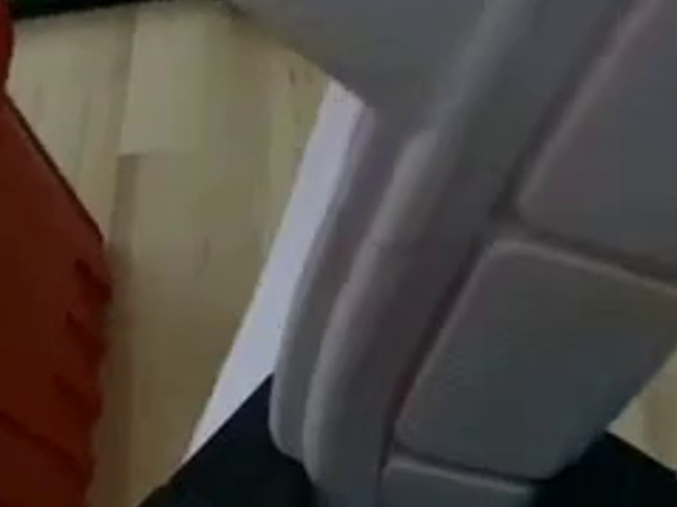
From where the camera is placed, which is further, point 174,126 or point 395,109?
point 174,126

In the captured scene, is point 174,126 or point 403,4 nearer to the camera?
point 403,4

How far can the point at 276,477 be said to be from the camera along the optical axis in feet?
0.248

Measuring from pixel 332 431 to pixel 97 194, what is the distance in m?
0.475

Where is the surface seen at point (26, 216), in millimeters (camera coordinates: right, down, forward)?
(-130, -15, 379)

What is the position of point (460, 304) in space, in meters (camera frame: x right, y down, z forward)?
(0.009, 0.004, 0.067)

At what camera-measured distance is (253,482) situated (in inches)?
2.90

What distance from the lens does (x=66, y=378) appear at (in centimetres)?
42.2

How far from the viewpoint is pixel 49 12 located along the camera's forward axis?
0.593m

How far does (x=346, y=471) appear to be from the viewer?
0.079 meters

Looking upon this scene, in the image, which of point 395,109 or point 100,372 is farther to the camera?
point 100,372

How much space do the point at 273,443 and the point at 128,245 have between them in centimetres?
44.1

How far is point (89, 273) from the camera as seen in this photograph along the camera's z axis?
1.498 feet

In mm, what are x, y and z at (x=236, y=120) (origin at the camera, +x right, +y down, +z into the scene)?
(-60, -77, 533)

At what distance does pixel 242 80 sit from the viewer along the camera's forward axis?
54.5 cm

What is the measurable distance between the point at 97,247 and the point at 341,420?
16.39 inches

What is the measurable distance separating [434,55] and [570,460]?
0.039 metres

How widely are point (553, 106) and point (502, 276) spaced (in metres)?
0.013

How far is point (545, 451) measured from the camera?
78 millimetres

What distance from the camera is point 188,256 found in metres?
0.500

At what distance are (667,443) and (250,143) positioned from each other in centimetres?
27.0
